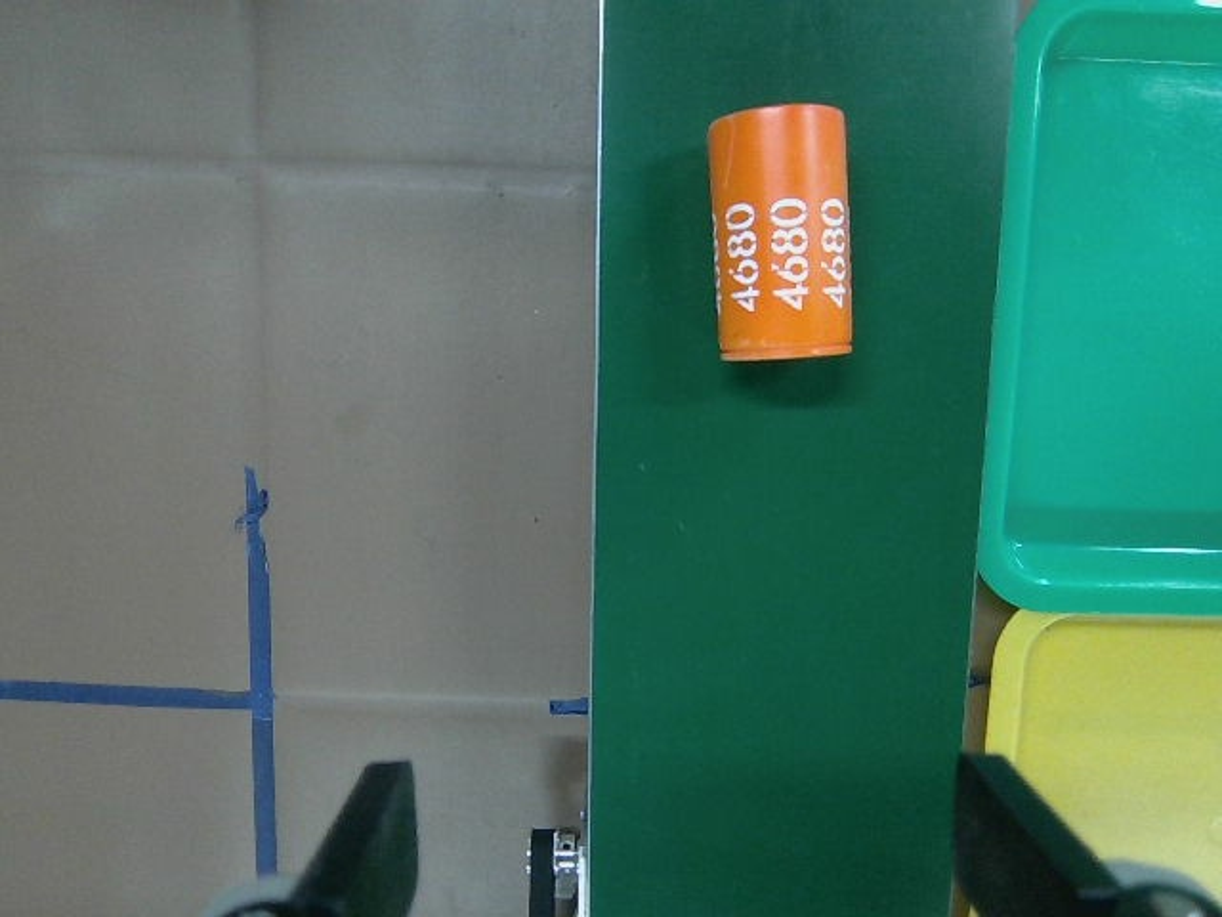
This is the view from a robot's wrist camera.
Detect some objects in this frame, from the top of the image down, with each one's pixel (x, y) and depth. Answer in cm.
- orange cylindrical battery: [779, 174], 29.4 cm
- green plastic tray: [1102, 476], 40.8 cm
- yellow plastic tray: [1116, 721], 42.5 cm

